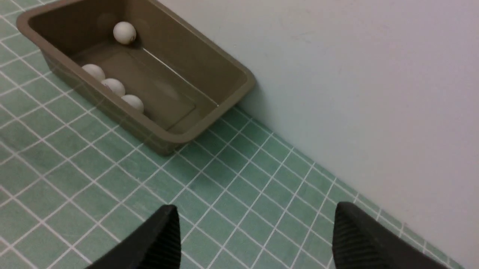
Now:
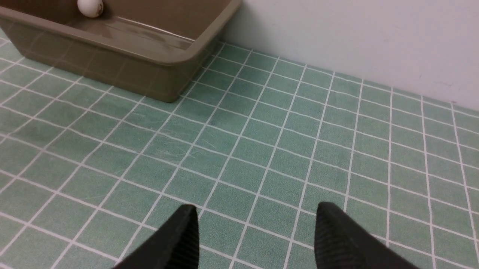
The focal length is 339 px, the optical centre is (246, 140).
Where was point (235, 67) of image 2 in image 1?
[231, 132]
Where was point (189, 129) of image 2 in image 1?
[169, 188]
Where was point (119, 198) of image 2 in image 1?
[90, 242]
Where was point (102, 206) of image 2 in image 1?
[75, 246]
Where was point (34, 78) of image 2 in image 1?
[54, 97]
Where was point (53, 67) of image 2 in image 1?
[73, 89]
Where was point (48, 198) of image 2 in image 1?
[33, 225]
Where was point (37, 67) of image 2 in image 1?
[59, 85]
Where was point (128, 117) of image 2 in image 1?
[122, 161]
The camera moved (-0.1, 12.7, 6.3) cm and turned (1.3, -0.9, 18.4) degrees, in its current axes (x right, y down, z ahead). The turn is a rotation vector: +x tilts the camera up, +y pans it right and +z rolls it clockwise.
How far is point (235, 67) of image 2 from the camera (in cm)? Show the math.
Match in image 1: (231, 132)
Lens distortion: small
Corrected for the turn = (231, 132) rotated by (-1.3, 0.9, -18.4) degrees = (236, 144)
Shift in y = 144 - 67 = 77 px
Pixels from centre = 144 - 140 = 4 px
Depth = (focal length · move down - pixels from centre · move ahead) / shift = (339 · 12.7 - 4 · 6.3) / 77 = (4305.3 - 25.2) / 77 = 4280.1 / 77 = 55.6 cm
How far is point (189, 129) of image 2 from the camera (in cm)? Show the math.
Match in image 1: (169, 188)
Lens distortion: small
Corrected for the turn = (169, 188) rotated by (-1.3, 0.9, -18.4) degrees = (194, 217)
Shift in y = 217 - 129 = 88 px
Pixels from centre = 217 - 140 = 77 px
Depth = (focal length · move down - pixels from centre · move ahead) / shift = (339 · 12.7 - 77 · 6.3) / 88 = (4305.3 - 485.1) / 88 = 3820.2 / 88 = 43.4 cm
